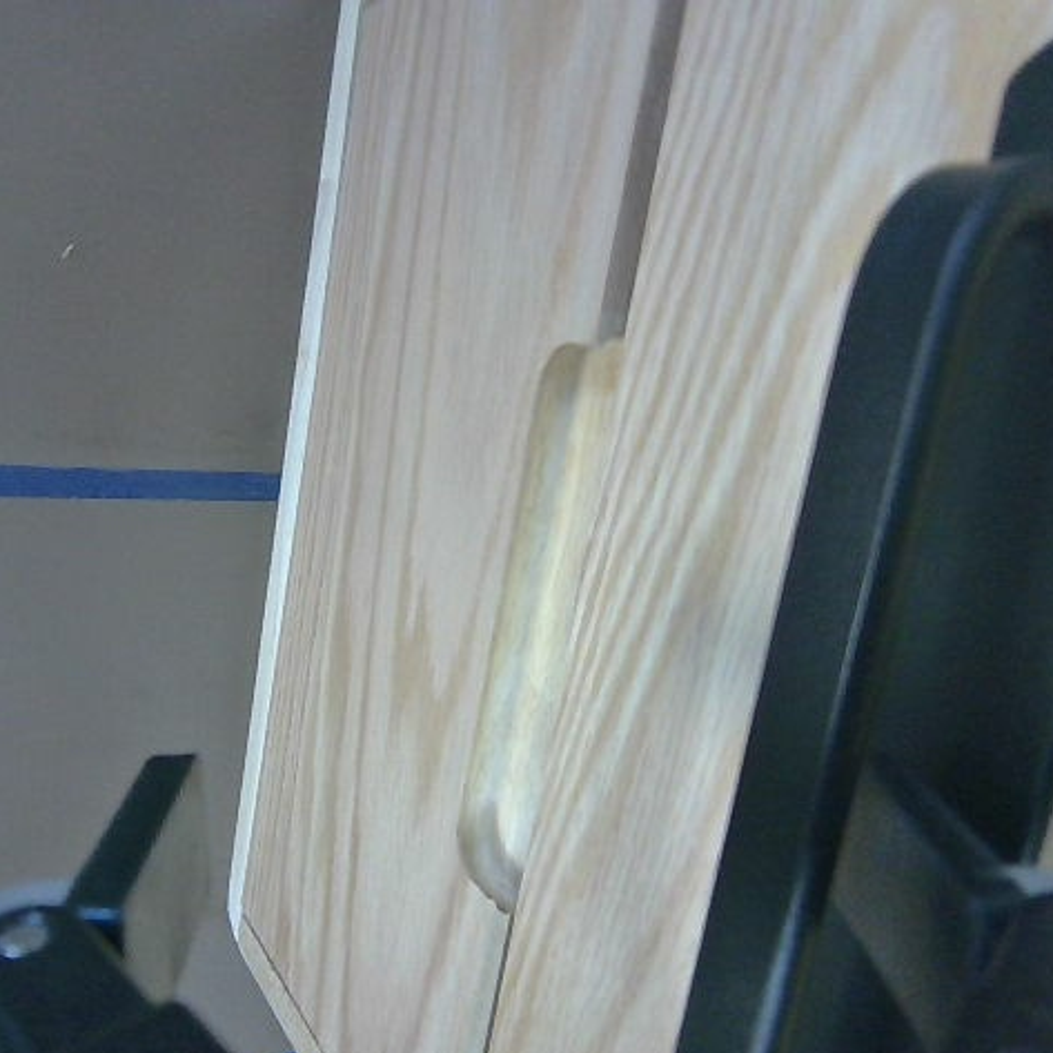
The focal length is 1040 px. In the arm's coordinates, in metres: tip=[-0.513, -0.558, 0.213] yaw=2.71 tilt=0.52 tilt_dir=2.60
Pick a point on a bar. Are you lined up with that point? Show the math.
Bar: at (924, 513)
Where the gripper would land: (166, 507)
Offset right in the image ~ 0.025 m
Offset up in the image ~ 0.049 m
Image right, in the arm's axes = (cos(yaw), sin(yaw)) = (cos(2.71), sin(2.71)) = (-0.908, 0.418)
Image up, in the arm's axes = (-sin(yaw), cos(yaw)) = (-0.418, -0.908)
Move = offset right * image right + offset up * image up = 0.025 * (-0.908, 0.418) + 0.049 * (-0.418, -0.908) = (-0.043, -0.034) m
New position = tip + move = (-0.513, -0.558) + (-0.043, -0.034) = (-0.556, -0.592) m
Distance to move = sqrt((-0.043)**2 + (-0.034)**2) = 0.055 m
Lined up (within 0.02 m)? 0.055 >= 0.02, so no
